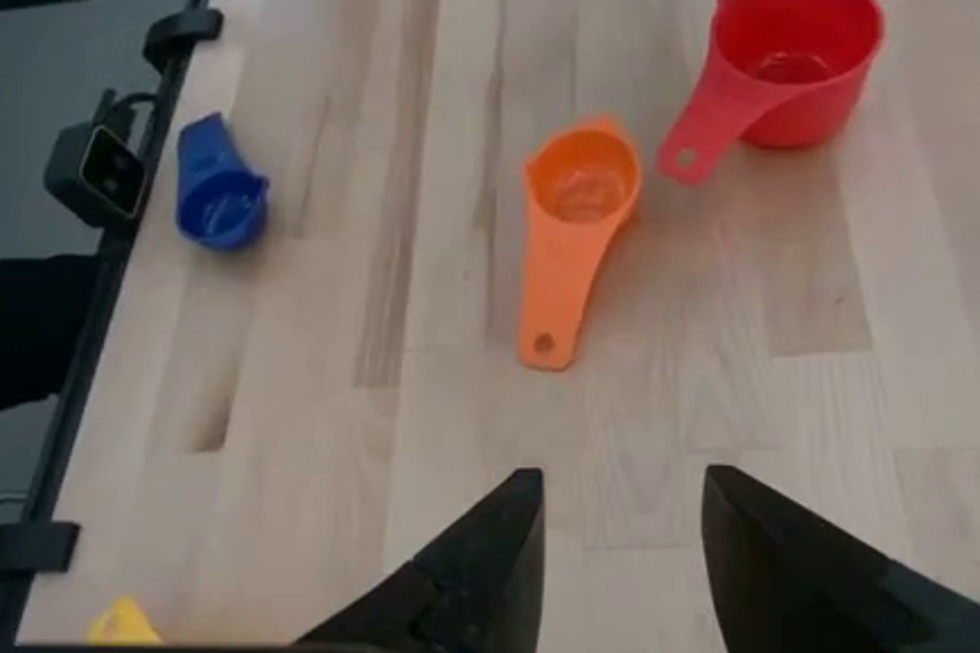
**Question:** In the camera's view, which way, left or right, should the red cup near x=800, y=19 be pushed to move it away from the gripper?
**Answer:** right

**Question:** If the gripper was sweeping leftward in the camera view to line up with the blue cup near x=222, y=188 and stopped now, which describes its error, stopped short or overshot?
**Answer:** stopped short

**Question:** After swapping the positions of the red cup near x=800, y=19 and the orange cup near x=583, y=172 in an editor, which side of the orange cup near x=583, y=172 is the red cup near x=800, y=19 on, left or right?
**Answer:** left

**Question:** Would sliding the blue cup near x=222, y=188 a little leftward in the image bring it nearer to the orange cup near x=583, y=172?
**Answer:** no

